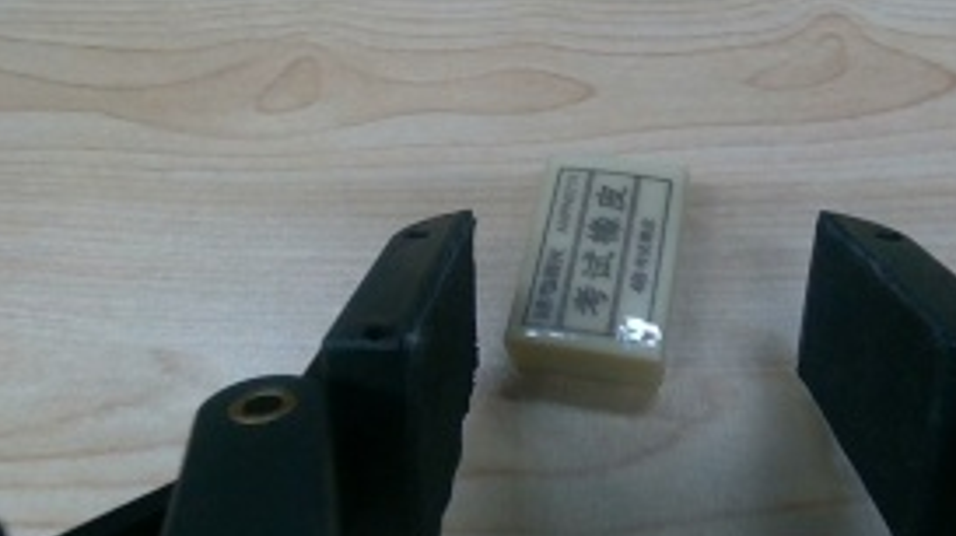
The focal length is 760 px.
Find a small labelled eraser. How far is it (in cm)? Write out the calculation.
Location: (590, 310)
Edges: (581, 376), (607, 160)
Apparent size = sqrt((607 - 581)^2 + (376 - 160)^2) = 218 px
True size ≈ 3.3 cm
Distance = focal length * true size / apparent size = 760 * 3.3 / 218 = 11.5 cm
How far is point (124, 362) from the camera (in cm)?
12.0
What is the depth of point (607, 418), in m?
0.111
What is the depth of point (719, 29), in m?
0.148
